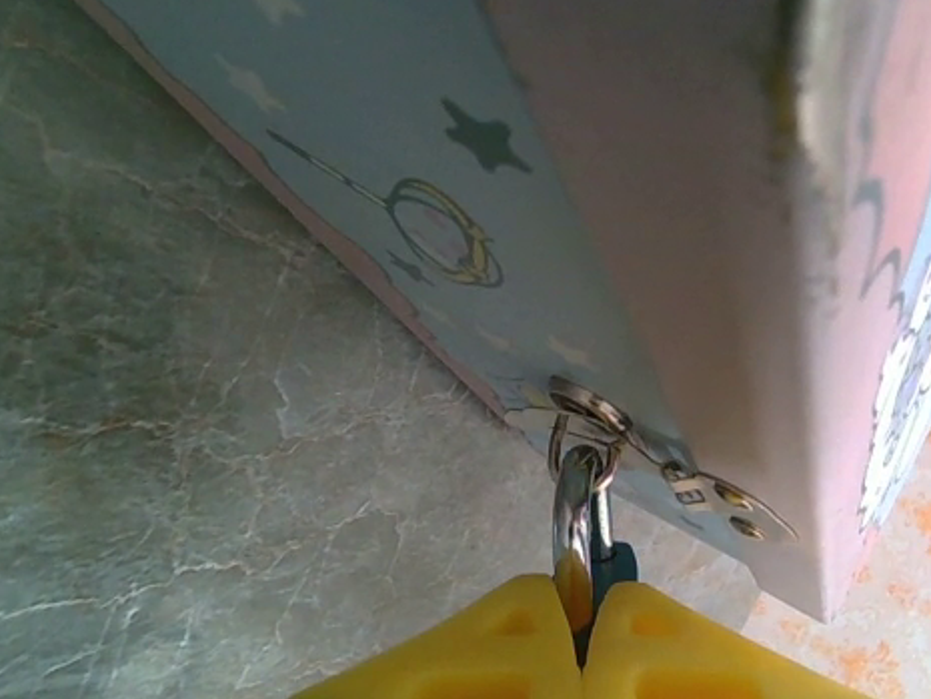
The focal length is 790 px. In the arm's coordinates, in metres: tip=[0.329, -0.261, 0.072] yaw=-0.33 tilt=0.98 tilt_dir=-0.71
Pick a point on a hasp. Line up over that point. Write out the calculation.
Hasp: pixel (631, 435)
Where the gripper would land: (263, 411)
Offset right in the picture ≈ 0.019 m
Offset up in the picture ≈ 0.012 m (measured parallel to the ground, though from here the point appears below the landing spot)
Picture right, in the arm's axes = (cos(yaw), sin(yaw)) = (cos(-0.33), sin(-0.33)) = (0.946, -0.324)
Picture up, in the arm's axes = (-sin(yaw), cos(yaw)) = (0.324, 0.946)
Move = offset right * picture right + offset up * picture up = 0.019 * (0.946, -0.324) + 0.012 * (0.324, 0.946) = (0.022, 0.005) m
Target = tip + move = (0.329, -0.261) + (0.022, 0.005) = (0.351, -0.256) m
Length of the move = sqrt(0.022^2 + 0.005^2) = 0.023 m
Lined up before moving (within 0.02 m)? 0.023 >= 0.02, so no
